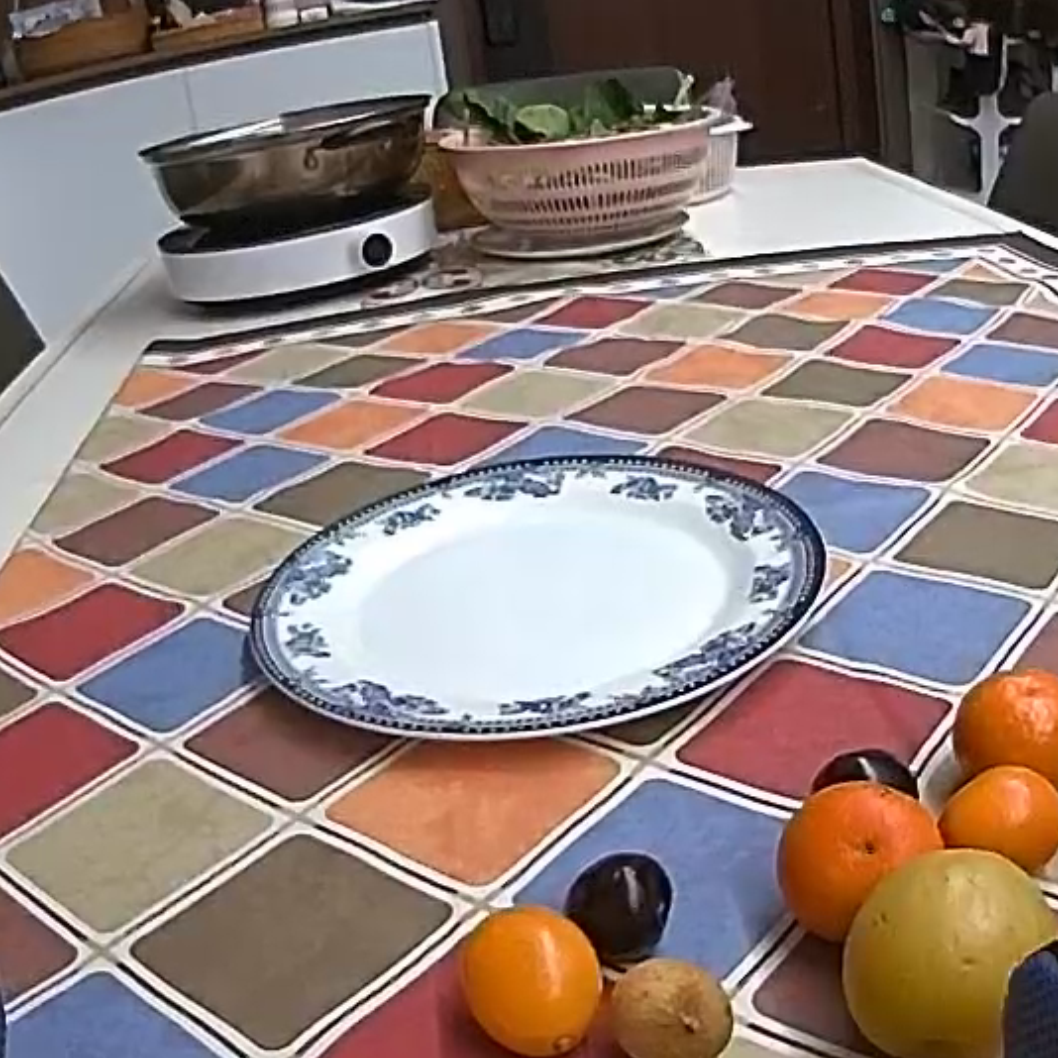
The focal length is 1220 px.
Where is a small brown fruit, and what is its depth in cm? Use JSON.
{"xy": [666, 1011], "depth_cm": 25.7}
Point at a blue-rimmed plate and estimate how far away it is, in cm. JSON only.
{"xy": [500, 601], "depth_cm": 47.6}
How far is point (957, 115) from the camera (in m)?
2.191
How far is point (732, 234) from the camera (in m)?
1.048
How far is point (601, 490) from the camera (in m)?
0.542
